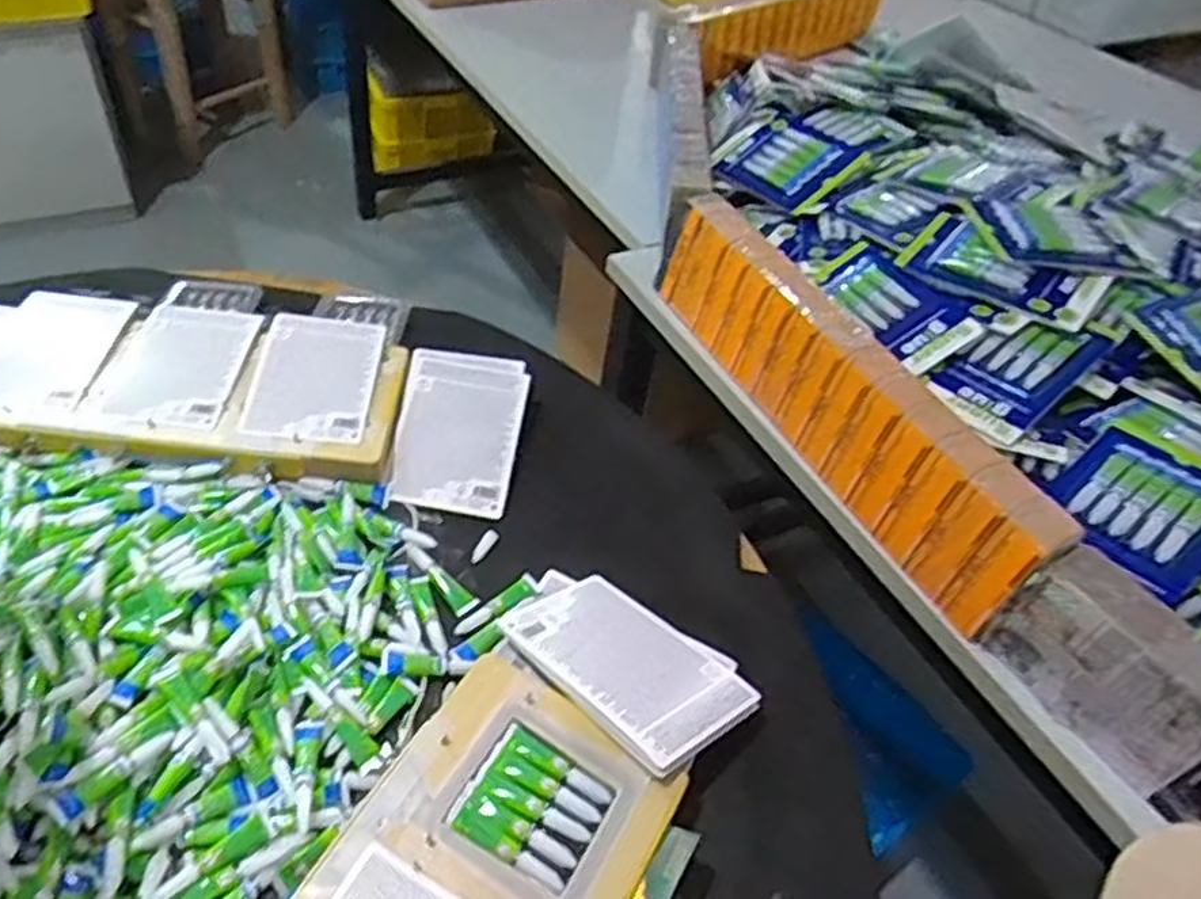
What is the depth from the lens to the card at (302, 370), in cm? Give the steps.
Edges: (254, 371), (375, 388)
True span across the view: about 11.9 cm
Apparent span = sqrt((375 - 254)^2 + (388 - 371)^2) = 122 px
Focal length: about 850 px
Depth = focal length * true span / apparent span = 850 * 11.9 / 122 = 82.9 cm
